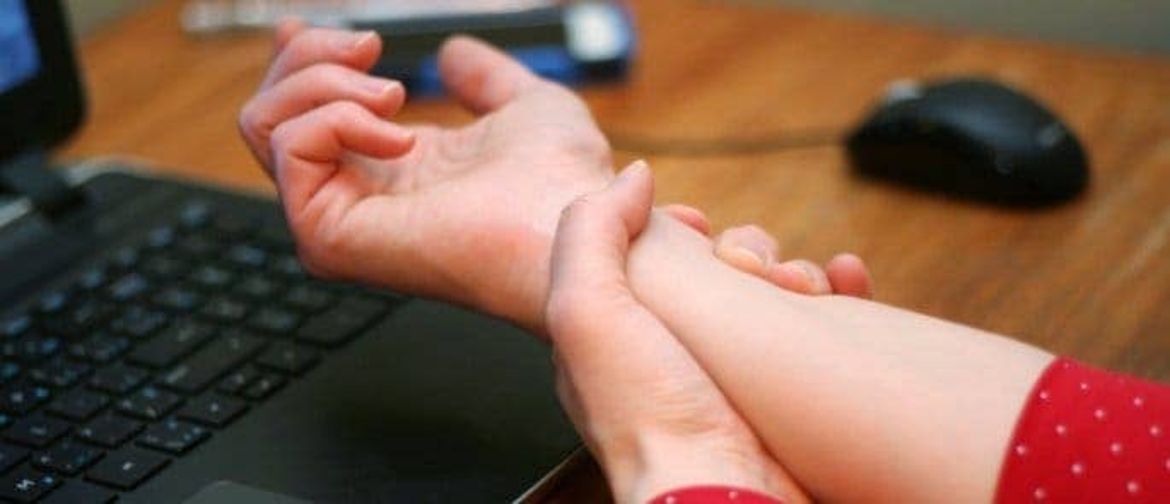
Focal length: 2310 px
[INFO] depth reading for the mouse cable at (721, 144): 100.6 cm
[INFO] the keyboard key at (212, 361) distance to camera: 80.9 cm
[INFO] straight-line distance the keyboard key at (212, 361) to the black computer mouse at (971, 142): 31.9 cm
